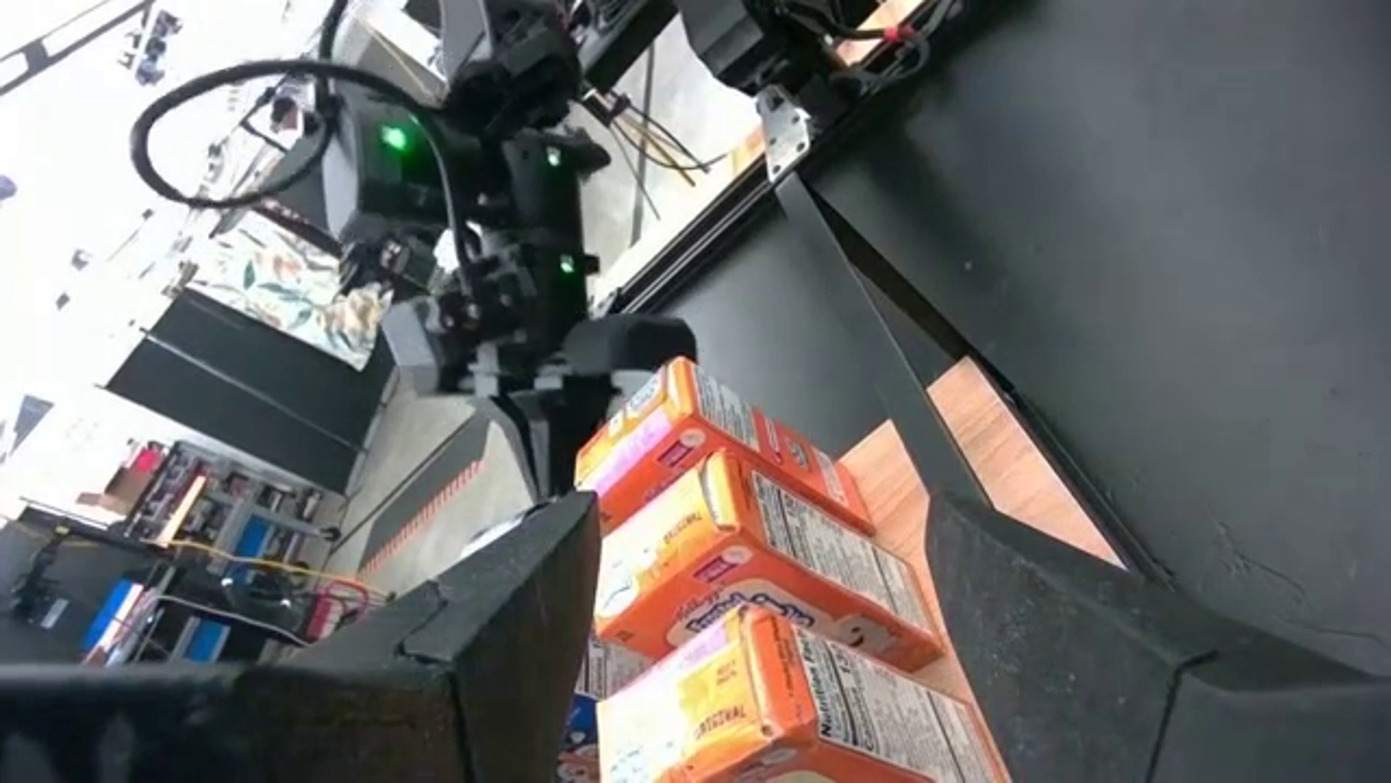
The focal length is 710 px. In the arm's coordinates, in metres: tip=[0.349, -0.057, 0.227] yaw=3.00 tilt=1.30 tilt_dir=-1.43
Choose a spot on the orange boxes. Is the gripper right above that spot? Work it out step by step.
Orange boxes: pixel (750, 575)
Going straight down, the gripper lands: below the image
Error right in the image ≈ -0.077 m
Error up in the image ≈ 0.067 m
Image right, in the arm's axes = (cos(yaw), sin(yaw)) = (cos(3.00), sin(3.00)) = (-0.990, 0.141)
Image up, in the arm's axes = (-sin(yaw), cos(yaw)) = (-0.141, -0.990)
Move = error right × image right + error up × image up = -0.077 × (-0.990, 0.141) + 0.067 × (-0.141, -0.990) = (0.067, -0.077) m
Target = tip + move = (0.349, -0.057) + (0.067, -0.077) = (0.416, -0.134) m
Distance to move = √(0.067² + (-0.077)²) = 0.102 m
Lined up (within 0.02 m)? 0.102 ≥ 0.02, so no
